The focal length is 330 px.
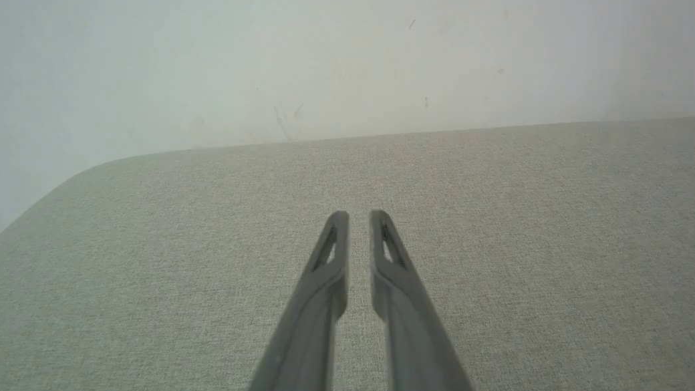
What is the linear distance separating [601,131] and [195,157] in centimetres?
52.8

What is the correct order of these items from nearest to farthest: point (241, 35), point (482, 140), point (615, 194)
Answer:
point (615, 194), point (482, 140), point (241, 35)

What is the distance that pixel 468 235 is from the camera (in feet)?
0.83

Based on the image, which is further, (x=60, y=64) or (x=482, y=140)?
(x=60, y=64)

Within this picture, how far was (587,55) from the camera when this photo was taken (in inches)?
19.99

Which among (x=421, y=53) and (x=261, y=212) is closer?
(x=261, y=212)

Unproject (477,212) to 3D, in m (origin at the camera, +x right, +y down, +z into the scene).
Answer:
(0.109, 0.015, 0.274)

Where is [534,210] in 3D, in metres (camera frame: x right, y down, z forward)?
(0.157, 0.014, 0.268)

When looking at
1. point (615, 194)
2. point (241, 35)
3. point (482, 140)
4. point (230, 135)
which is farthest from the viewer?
point (230, 135)

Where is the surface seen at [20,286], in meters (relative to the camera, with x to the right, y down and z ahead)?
(-0.266, 0.074, 0.279)

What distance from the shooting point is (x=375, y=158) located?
378mm

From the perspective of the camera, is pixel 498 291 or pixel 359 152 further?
pixel 359 152

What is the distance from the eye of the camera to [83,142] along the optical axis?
628 millimetres

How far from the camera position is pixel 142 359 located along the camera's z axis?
0.21 meters

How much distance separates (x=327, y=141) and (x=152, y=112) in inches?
14.07

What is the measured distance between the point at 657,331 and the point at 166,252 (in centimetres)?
34.8

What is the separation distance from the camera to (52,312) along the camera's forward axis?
250 mm

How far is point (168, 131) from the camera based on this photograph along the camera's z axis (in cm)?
61.4

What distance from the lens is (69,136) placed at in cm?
62.1

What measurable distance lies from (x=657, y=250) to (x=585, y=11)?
1.433ft

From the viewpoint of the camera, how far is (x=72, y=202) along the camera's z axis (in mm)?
389

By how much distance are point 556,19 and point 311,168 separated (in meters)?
0.46

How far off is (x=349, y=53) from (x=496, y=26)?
23.7 centimetres
